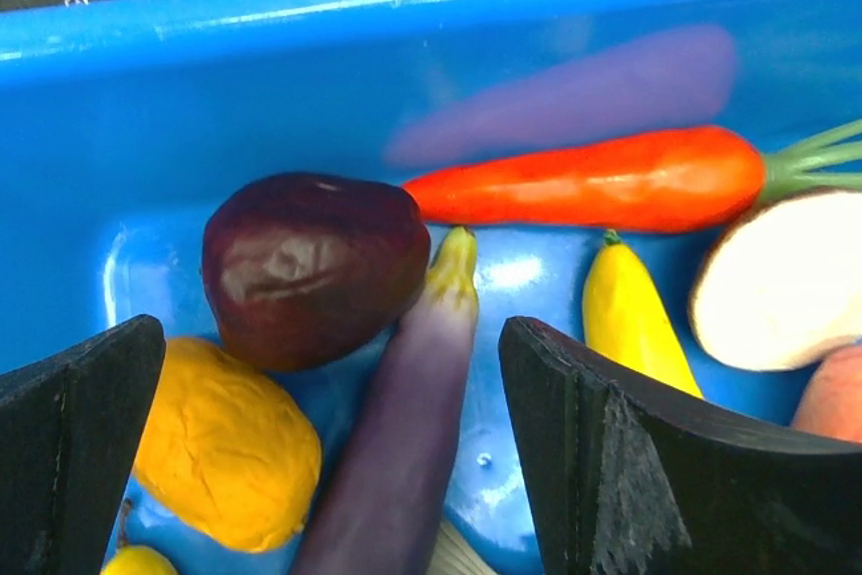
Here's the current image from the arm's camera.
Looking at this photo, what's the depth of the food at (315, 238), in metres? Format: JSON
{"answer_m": 0.185}
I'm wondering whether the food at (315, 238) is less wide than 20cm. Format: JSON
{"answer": true}
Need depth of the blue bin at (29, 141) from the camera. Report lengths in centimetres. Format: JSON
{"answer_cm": 17.7}
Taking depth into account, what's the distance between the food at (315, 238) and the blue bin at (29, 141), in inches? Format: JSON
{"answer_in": 3.7}
